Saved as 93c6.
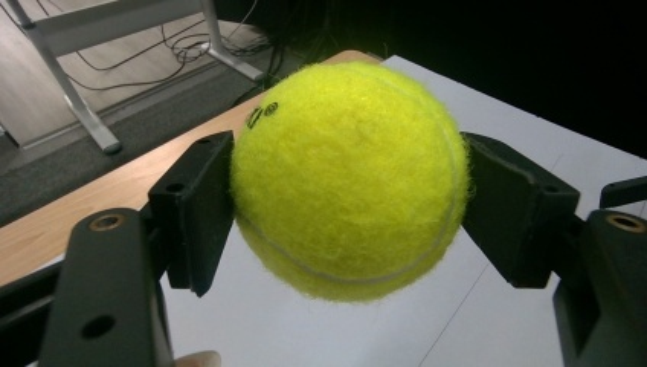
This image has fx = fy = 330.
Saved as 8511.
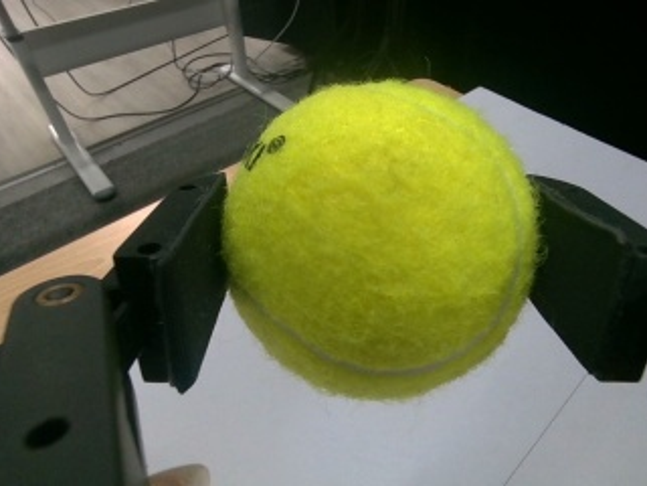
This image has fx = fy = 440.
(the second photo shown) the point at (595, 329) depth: 8cm
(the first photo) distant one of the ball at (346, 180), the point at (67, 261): the ball at (346, 180)
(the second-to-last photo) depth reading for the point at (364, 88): 9cm
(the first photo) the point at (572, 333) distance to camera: 7cm
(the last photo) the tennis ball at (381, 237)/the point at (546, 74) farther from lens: the point at (546, 74)
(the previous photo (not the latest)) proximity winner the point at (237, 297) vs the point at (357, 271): the point at (357, 271)
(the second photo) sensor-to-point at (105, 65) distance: 218cm
